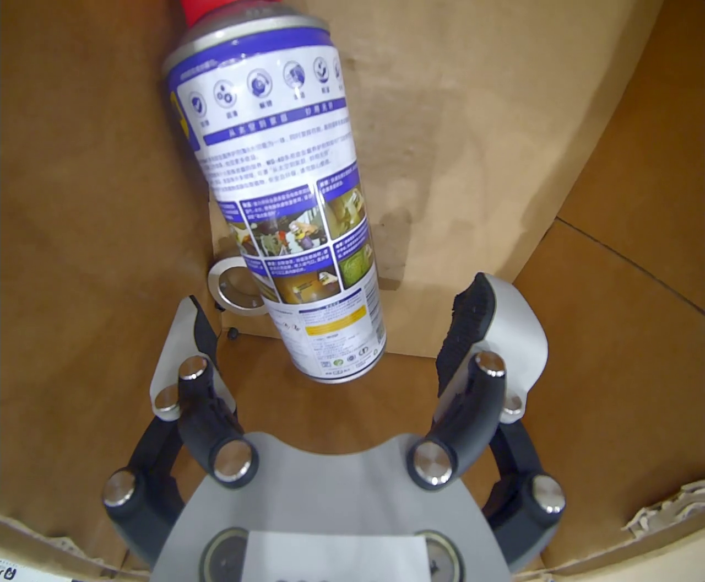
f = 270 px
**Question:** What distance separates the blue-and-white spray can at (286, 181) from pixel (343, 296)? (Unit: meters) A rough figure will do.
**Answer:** 0.05 m

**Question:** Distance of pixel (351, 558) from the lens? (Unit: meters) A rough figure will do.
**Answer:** 0.04 m

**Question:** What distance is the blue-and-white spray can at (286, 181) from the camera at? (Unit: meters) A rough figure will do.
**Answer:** 0.09 m

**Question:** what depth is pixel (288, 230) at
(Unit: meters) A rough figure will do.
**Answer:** 0.10 m

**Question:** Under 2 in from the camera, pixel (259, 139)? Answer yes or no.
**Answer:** No

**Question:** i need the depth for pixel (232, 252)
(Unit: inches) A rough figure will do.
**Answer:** 7 in

